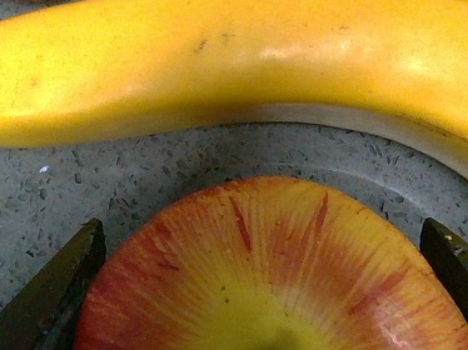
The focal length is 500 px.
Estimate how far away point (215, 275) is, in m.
0.069
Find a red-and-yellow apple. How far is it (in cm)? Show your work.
Position in the image: (278, 306)
Endpoints: (86, 296), (449, 296)
Span in the image = 449 − 86 = 363 px
Real span ≈ 5.3 cm
Distance = focal length × real span ÷ span in the image = 500 × 5.3 ÷ 363 = 7.3 cm
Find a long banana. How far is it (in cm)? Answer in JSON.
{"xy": [308, 61], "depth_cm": 11.1}
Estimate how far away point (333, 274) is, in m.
0.068
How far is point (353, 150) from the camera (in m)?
0.138
